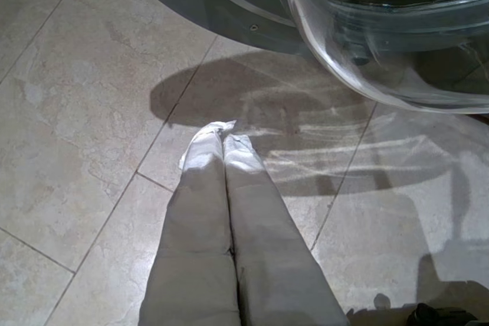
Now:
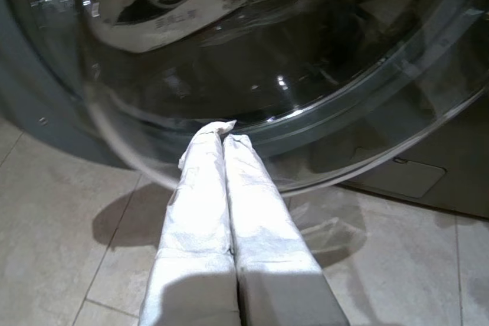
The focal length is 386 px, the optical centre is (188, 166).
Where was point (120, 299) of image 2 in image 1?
[171, 179]
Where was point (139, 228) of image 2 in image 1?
[201, 107]
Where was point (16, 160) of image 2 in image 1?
[71, 7]
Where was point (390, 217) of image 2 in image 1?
[487, 145]
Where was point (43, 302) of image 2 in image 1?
[93, 168]
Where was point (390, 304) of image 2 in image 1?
[459, 237]
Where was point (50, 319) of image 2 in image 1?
[99, 186]
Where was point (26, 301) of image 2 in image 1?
[76, 163]
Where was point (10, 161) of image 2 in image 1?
[65, 8]
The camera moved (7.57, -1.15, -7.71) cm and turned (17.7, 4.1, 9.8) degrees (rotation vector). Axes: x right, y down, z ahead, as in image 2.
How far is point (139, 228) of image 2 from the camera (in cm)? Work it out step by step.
Match in image 1: (201, 107)
Lens distortion: small
Without the rotation = (201, 107) rotated by (-17.7, -4.1, -9.8) degrees = (173, 228)
Parallax in x = 173 - 139 = 34 px
Pixels from centre = 173 - 188 = -15 px
Depth = (focal length · move right - pixels from centre · move ahead) / parallax = (386 · 7.57 - (-15) · (-7.71)) / 34 = (2922.02 - 115.65) / 34 = 2806.37 / 34 = 82.5 cm
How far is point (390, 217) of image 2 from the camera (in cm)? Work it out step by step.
Match in image 1: (487, 145)
Lens distortion: small
Without the rotation = (487, 145) rotated by (-17.7, -4.1, -9.8) degrees = (451, 216)
Parallax in x = 451 - 390 = 61 px
Pixels from centre = 451 - 188 = 263 px
Depth = (focal length · move right - pixels from centre · move ahead) / parallax = (386 · 7.57 - 263 · (-7.71)) / 61 = (2922.02 - (-2027.73)) / 61 = 4949.75 / 61 = 81.1 cm
